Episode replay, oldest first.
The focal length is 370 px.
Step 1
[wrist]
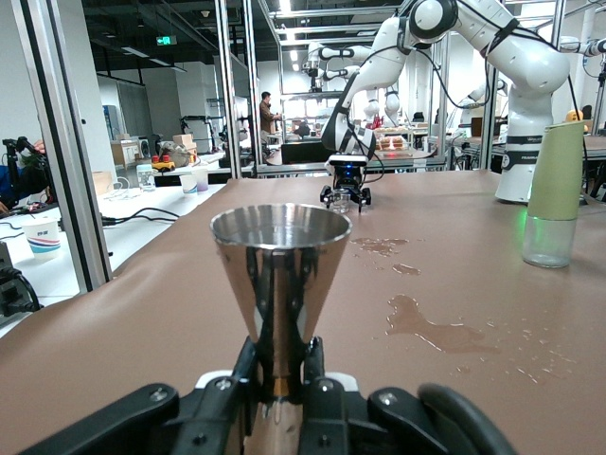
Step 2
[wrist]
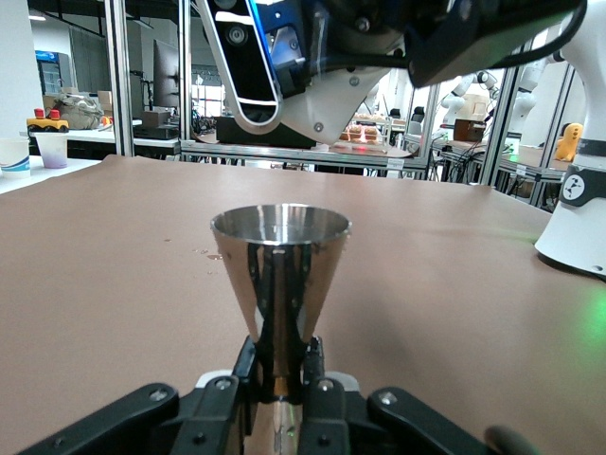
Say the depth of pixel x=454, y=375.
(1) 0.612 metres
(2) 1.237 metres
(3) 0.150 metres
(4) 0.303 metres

4

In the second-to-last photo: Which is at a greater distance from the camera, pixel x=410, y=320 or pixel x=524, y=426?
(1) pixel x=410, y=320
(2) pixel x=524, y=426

1

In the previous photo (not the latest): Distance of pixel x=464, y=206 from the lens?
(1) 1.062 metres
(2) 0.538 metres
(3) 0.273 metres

1

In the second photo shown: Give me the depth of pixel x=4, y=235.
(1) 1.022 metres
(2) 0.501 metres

2

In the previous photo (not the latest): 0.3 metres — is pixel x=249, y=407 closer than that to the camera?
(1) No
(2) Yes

2

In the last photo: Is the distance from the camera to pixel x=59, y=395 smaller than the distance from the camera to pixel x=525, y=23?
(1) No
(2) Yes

1

